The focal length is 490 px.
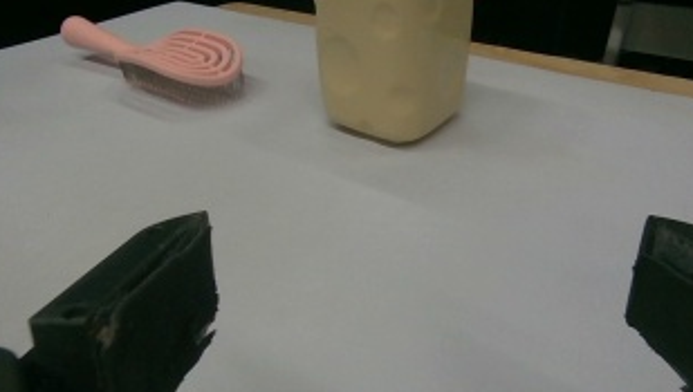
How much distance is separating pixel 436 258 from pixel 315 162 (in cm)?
11.6

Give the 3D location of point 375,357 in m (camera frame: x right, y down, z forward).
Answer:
(0.012, 0.064, 0.189)

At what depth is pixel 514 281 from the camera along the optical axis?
21.8 centimetres

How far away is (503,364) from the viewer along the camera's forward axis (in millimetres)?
182

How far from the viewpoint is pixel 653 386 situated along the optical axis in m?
0.170

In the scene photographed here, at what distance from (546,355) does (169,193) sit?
8.73 inches

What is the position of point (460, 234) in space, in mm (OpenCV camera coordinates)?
(59, 20, 248)

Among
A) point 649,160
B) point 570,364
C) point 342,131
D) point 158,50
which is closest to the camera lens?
point 570,364

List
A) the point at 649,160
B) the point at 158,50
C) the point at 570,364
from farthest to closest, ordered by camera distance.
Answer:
the point at 158,50 > the point at 649,160 > the point at 570,364

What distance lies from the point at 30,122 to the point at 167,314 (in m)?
0.390

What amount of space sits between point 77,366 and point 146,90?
40.9 centimetres

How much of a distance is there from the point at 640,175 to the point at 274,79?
0.297 m

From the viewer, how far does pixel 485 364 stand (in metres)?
0.183

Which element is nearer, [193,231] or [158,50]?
[193,231]

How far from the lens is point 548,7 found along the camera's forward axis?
5.321ft

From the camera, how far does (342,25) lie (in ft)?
0.978

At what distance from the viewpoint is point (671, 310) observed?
0.248 ft

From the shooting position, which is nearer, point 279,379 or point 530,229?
point 279,379

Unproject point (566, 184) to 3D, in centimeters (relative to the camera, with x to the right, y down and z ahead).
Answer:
(12.9, -0.7, 27.9)

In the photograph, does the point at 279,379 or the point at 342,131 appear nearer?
the point at 279,379

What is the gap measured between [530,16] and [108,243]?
1793mm

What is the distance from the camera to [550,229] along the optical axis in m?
0.246

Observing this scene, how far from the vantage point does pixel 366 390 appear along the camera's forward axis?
177 millimetres
